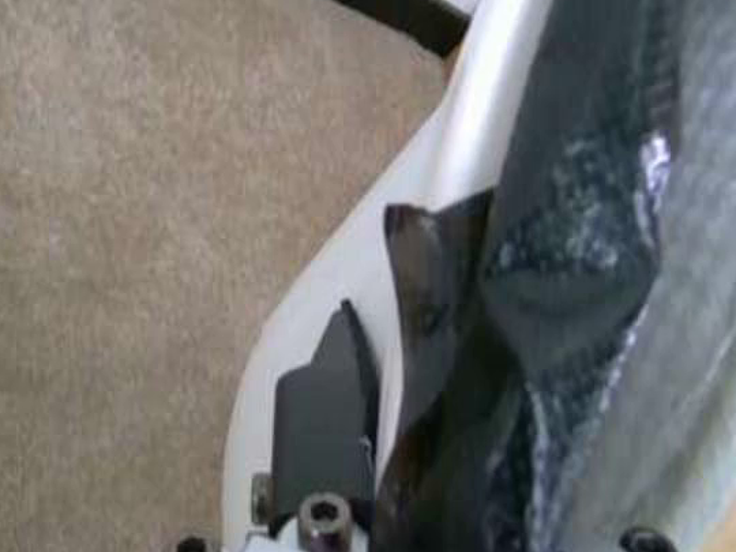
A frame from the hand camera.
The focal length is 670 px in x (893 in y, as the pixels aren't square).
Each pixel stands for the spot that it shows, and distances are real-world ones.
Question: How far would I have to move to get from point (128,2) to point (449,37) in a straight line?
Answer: 0.429m

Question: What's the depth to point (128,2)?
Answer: 0.573m

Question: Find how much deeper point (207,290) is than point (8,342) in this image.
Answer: 0.120m

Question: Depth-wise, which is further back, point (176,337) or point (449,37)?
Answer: point (449,37)

